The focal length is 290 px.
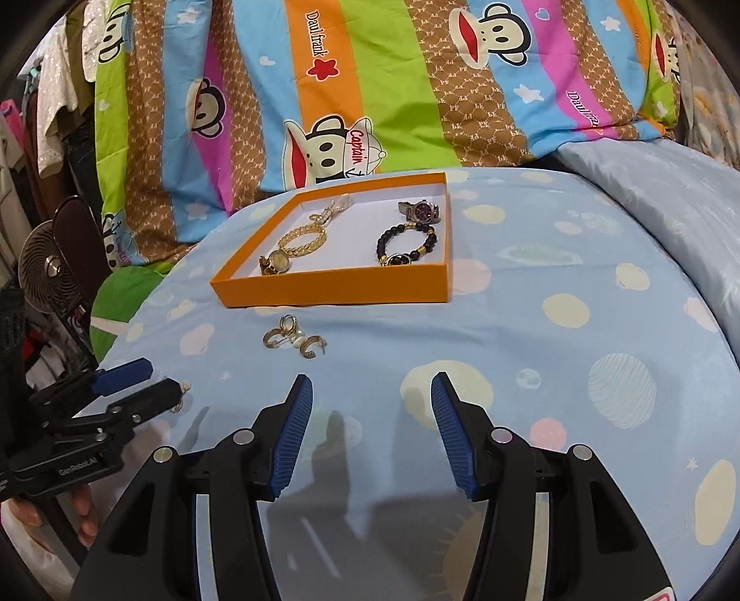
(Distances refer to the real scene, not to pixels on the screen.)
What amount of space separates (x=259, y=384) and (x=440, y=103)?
0.554 meters

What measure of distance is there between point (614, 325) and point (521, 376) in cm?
8.5

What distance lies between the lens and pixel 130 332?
283mm

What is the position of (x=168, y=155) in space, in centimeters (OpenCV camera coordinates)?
(-46.3, -35.6, 45.9)

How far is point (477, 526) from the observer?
90mm

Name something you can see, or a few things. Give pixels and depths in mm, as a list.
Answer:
- striped monkey-print quilt (370, 83): 455 mm
- purple dial (423, 212): 279 mm
- gold-faced watch (277, 263): 267 mm

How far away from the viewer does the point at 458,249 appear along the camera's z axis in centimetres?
23.7

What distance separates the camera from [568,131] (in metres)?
0.361

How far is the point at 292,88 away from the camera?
45.9 cm

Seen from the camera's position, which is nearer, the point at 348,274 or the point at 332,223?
the point at 348,274

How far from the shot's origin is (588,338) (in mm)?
140

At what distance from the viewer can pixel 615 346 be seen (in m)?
0.129

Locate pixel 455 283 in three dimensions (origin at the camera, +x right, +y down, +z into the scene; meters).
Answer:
(0.062, -0.021, 0.206)

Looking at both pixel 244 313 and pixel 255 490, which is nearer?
pixel 255 490

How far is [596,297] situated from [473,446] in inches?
6.57

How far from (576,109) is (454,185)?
411 millimetres

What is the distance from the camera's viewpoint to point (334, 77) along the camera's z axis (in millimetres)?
456

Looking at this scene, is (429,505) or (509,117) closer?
(429,505)
